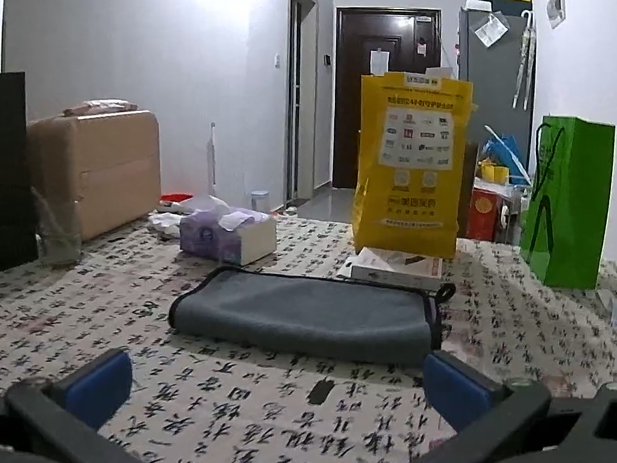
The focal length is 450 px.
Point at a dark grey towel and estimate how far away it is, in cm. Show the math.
Location: (339, 320)
Opposite edges: (173, 305), (439, 326)
Size in pixels = sqrt((439 - 173)^2 + (326 - 305)^2) = 267 px
Physical size ≈ 29.0 cm
Distance = focal length * physical size / size in pixels = 450 * 29.0 / 267 = 48.9 cm
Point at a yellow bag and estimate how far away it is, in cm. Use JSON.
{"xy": [414, 117], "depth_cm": 65.3}
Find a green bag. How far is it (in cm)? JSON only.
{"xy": [565, 224], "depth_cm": 60.0}
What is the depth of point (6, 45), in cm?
368.7
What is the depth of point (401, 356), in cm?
42.9
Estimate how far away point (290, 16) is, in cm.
357.8
